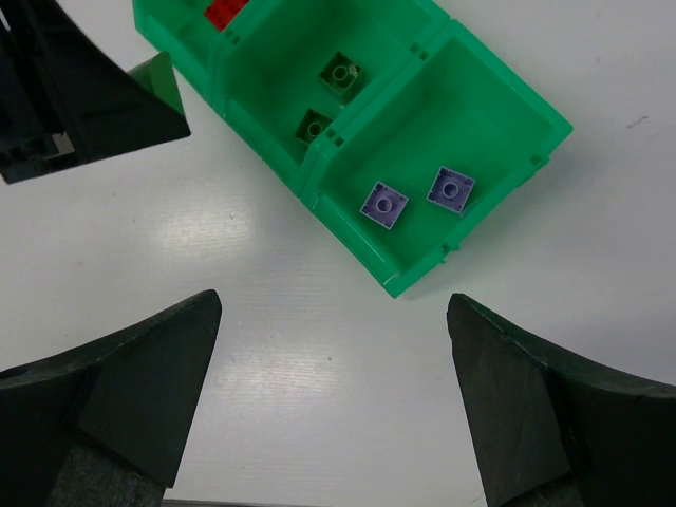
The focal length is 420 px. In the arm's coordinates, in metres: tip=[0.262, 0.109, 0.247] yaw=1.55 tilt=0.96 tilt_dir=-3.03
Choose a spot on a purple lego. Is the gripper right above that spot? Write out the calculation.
Purple lego: at (383, 206)
Where the gripper would land: (389, 291)
Gap right in the picture ≈ -0.006 m
Gap up in the picture ≈ 0.073 m
Picture right, in the arm's axes = (cos(yaw), sin(yaw)) = (cos(1.55), sin(1.55)) = (0.021, 1.000)
Picture up, in the arm's axes = (-sin(yaw), cos(yaw)) = (-1.000, 0.021)
Move = gap right × picture right + gap up × picture up = -0.006 × (0.021, 1.000) + 0.073 × (-1.000, 0.021) = (-0.073, -0.004) m
Target = tip + move = (0.262, 0.109) + (-0.073, -0.004) = (0.189, 0.105) m
Distance to move = √((-0.073)² + (-0.004)²) = 0.073 m
Lined up (within 0.02 m)? 0.073 ≥ 0.02, so no
